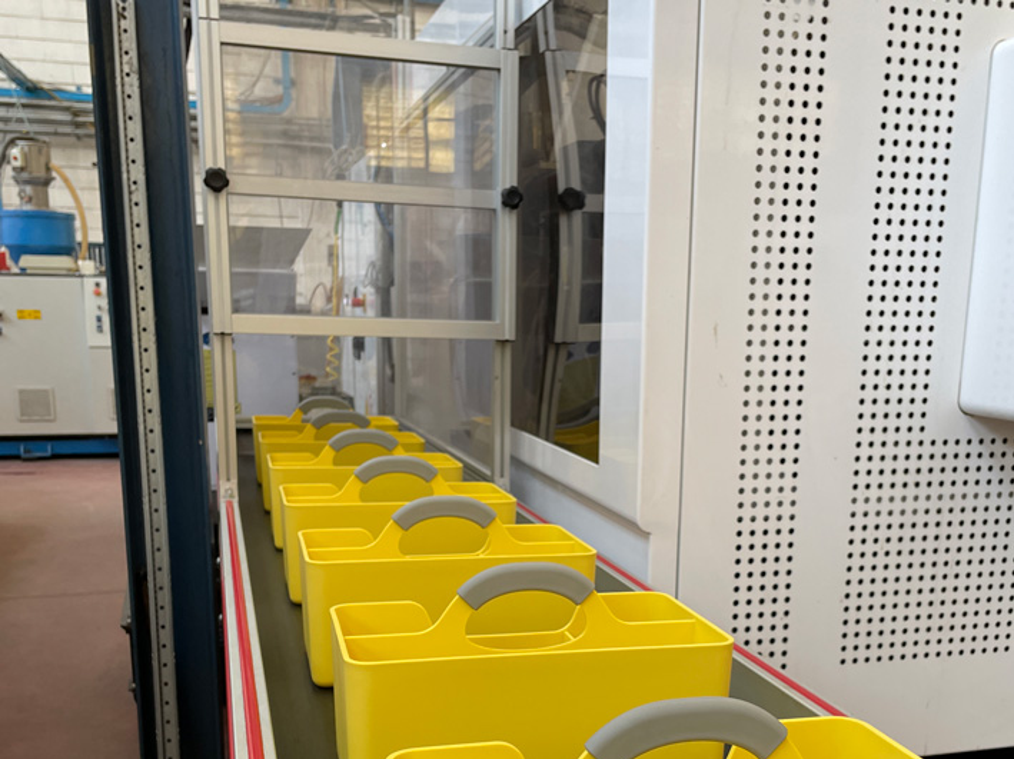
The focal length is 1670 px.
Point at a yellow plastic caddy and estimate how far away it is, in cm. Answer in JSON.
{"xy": [514, 672], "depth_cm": 112.5}
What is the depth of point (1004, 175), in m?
1.498
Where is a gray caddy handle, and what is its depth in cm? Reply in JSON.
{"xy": [685, 729], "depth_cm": 100.2}
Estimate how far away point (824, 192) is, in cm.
148.3
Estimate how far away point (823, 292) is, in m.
1.504
